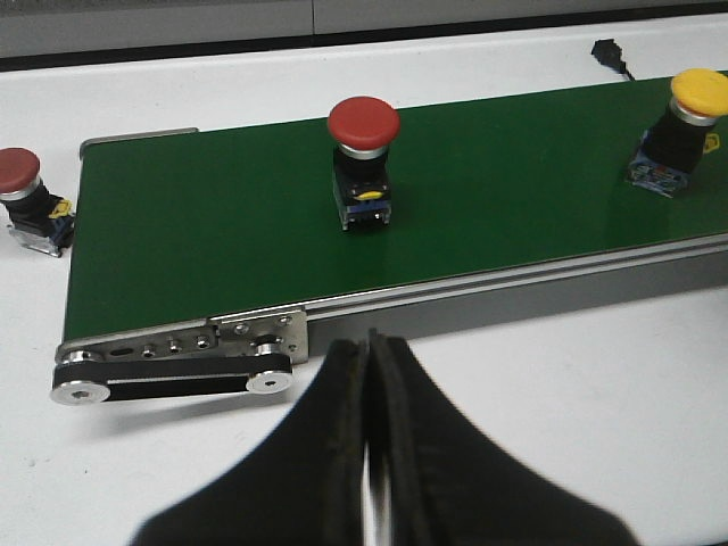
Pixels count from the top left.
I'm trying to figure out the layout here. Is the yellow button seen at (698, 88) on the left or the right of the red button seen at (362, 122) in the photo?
right
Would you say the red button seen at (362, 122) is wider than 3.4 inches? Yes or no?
no
